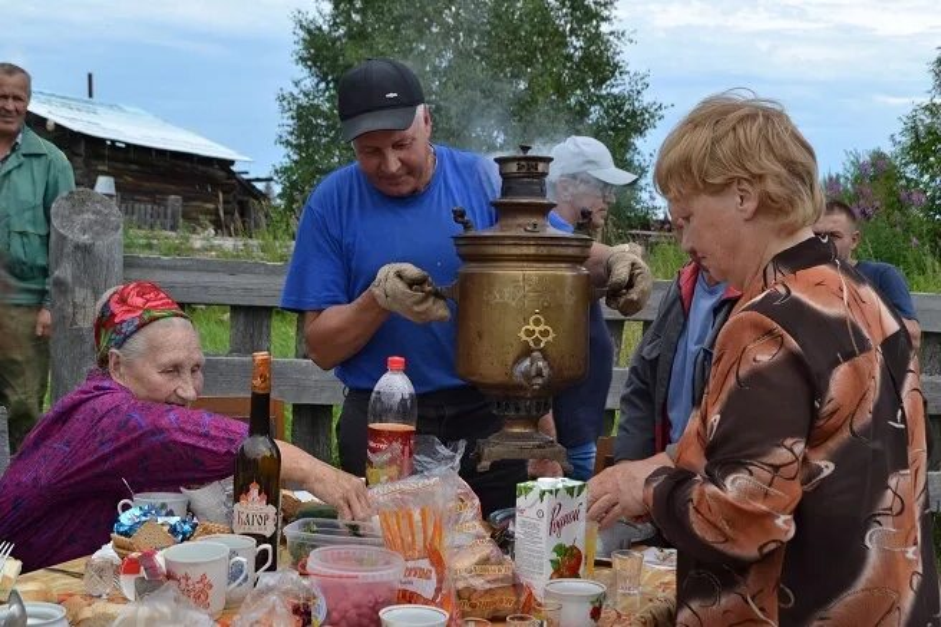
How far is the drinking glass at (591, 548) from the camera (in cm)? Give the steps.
Edges: (592, 520), (589, 577)
True size ≈ 11.0 cm
Size in pixels = √((592 - 589)² + (577 - 520)²) = 57 px
Focal length ≈ 1150 px
Depth = focal length · true size / size in pixels = 1150 · 11.0 / 57 = 221.9 cm
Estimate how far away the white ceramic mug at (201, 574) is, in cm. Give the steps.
Edges: (209, 540), (210, 616)
True size ≈ 13.1 cm
Size in pixels = √((210 - 209)² + (616 - 540)²) = 76 px
Depth = focal length · true size / size in pixels = 1150 · 13.1 / 76 = 198.2 cm
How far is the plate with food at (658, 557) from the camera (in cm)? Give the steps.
Edges: (643, 556), (676, 559)
True size ≈ 7.2 cm
Size in pixels = √((676 - 643)² + (559 - 556)²) = 33 px
Depth = focal length · true size / size in pixels = 1150 · 7.2 / 33 = 250.9 cm
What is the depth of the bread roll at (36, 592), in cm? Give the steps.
Edges: (17, 589), (54, 590)
True size ≈ 6.8 cm
Size in pixels = √((54 - 17)² + (590 - 589)²) = 37 px
Depth = focal length · true size / size in pixels = 1150 · 6.8 / 37 = 211.4 cm
